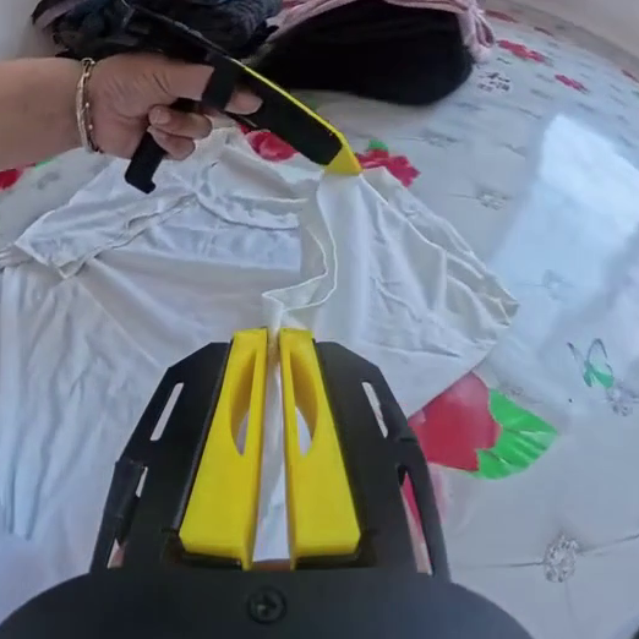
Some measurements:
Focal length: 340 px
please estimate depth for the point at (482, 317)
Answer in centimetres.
29.1 centimetres
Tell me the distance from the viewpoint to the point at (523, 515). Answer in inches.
8.3 inches
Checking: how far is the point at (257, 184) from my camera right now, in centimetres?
39.4 centimetres
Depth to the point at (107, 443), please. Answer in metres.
0.233 metres
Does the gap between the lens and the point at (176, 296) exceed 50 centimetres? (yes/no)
no
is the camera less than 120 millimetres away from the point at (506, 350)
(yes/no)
no
